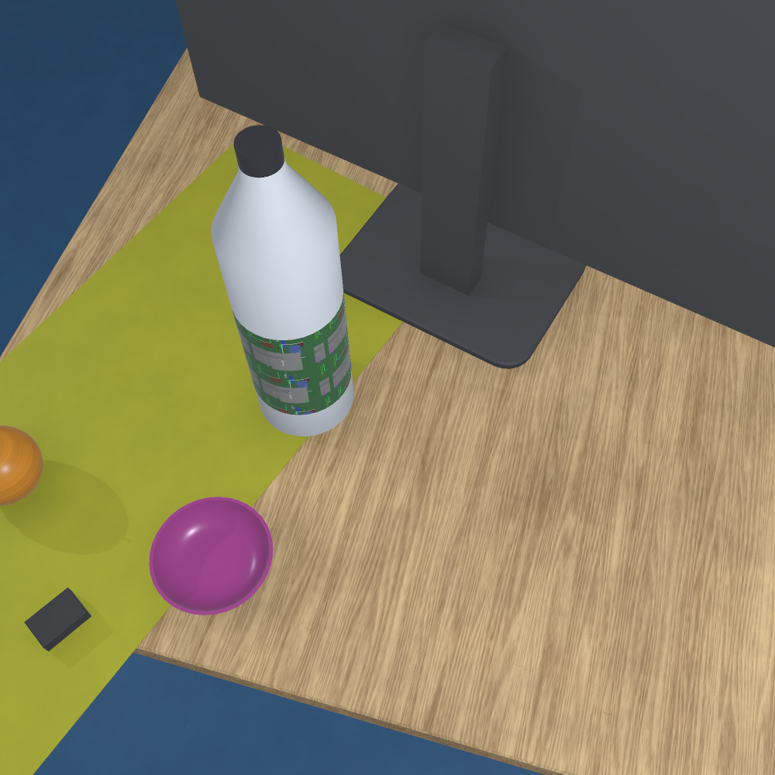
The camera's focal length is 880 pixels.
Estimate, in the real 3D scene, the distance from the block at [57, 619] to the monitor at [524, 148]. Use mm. 529mm
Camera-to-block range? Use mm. 694mm
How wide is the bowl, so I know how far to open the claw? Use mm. 100mm
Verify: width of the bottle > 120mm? no
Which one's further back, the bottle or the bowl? the bowl
